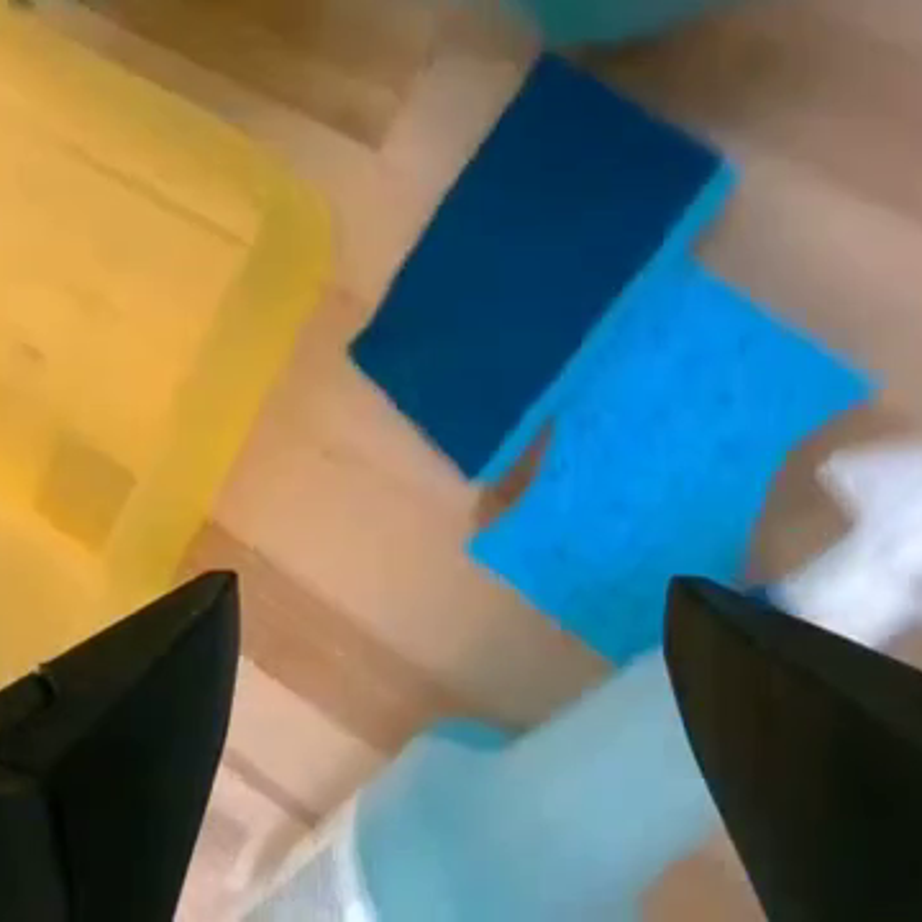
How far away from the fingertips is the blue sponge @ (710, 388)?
13.9 centimeters
